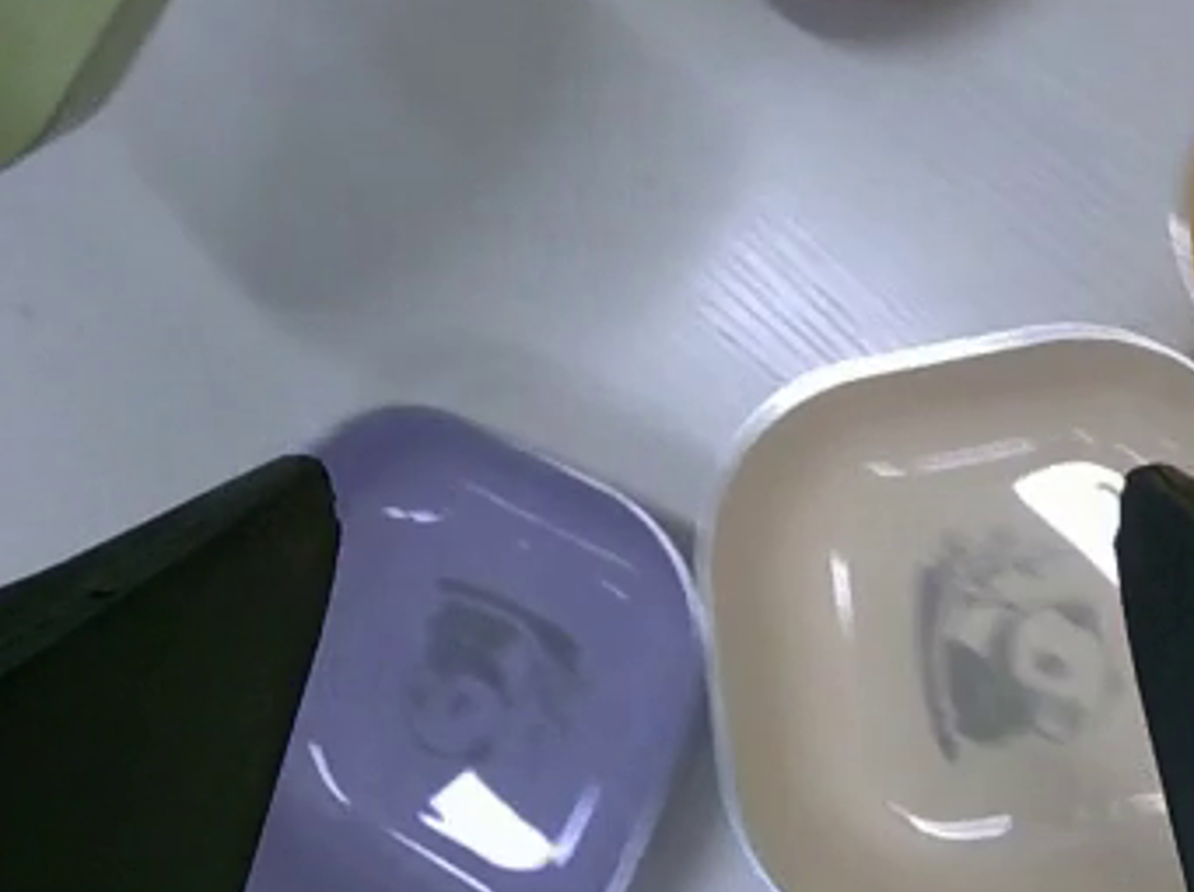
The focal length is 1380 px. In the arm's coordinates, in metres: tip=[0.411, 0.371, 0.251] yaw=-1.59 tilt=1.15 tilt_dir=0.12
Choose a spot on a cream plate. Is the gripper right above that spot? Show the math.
Cream plate: pixel (1006, 676)
Where the gripper would land: (1017, 604)
Error right in the image ~ -0.004 m
Error up in the image ~ -0.018 m
Image right, in the arm's axes = (cos(yaw), sin(yaw)) = (cos(-1.59), sin(-1.59)) = (-0.019, -1.000)
Image up, in the arm's axes = (-sin(yaw), cos(yaw)) = (1.000, -0.019)
Move = error right * image right + error up * image up = -0.004 * (-0.019, -1.000) + (-0.018) * (1.000, -0.019) = (-0.018, 0.004) m
New position = tip + move = (0.411, 0.371) + (-0.018, 0.004) = (0.393, 0.375) m
Distance to move = sqrt((-0.018)**2 + 0.004**2) = 0.018 m
Lined up (within 0.02 m)? 0.018 < 0.02, so yes
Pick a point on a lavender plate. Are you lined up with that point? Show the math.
Lavender plate: pixel (463, 711)
Where the gripper would land: (1017, 604)
Error right in the image ~ -0.160 m
Error up in the image ~ -0.028 m
Image right, in the arm's axes = (cos(yaw), sin(yaw)) = (cos(-1.59), sin(-1.59)) = (-0.019, -1.000)
Image up, in the arm's axes = (-sin(yaw), cos(yaw)) = (1.000, -0.019)
Move = error right * image right + error up * image up = -0.160 * (-0.019, -1.000) + (-0.028) * (1.000, -0.019) = (-0.025, 0.161) m
New position = tip + move = (0.411, 0.371) + (-0.025, 0.161) = (0.386, 0.532) m
Distance to move = sqrt((-0.025)**2 + 0.161**2) = 0.163 m
Lined up (within 0.02 m)? 0.163 >= 0.02, so no
